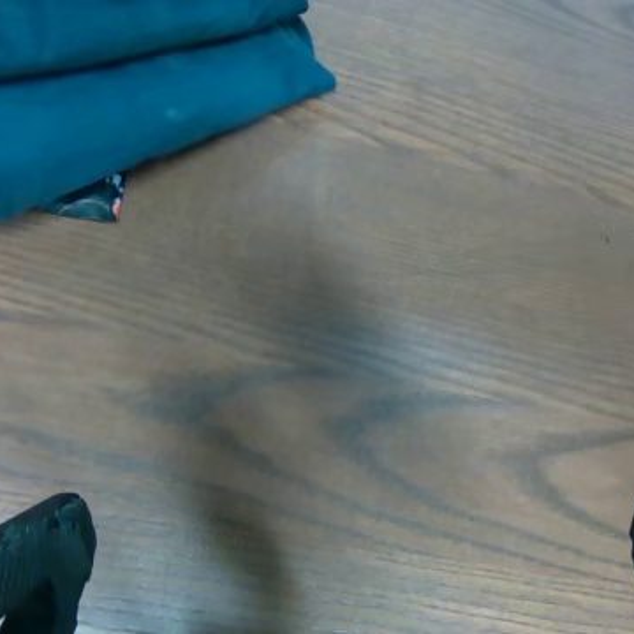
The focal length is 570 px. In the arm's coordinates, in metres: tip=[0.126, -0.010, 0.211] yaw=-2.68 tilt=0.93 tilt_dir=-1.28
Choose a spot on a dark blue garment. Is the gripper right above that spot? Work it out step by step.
Dark blue garment: pixel (6, 143)
Where the gripper would land: (266, 569)
Error right in the image ≈ -0.147 m
Error up in the image ≈ 0.185 m
Image right, in the arm's axes = (cos(yaw), sin(yaw)) = (cos(-2.68), sin(-2.68)) = (-0.895, -0.445)
Image up, in the arm's axes = (-sin(yaw), cos(yaw)) = (0.445, -0.895)
Move = error right · image right + error up · image up = -0.147 · (-0.895, -0.445) + 0.185 · (0.445, -0.895) = (0.214, -0.100) m
Target = tip + move = (0.126, -0.010) + (0.214, -0.100) = (0.340, -0.110) m
Length of the move = √(0.214² + (-0.100)²) = 0.236 m
Lined up (within 0.02 m)? 0.236 ≥ 0.02, so no
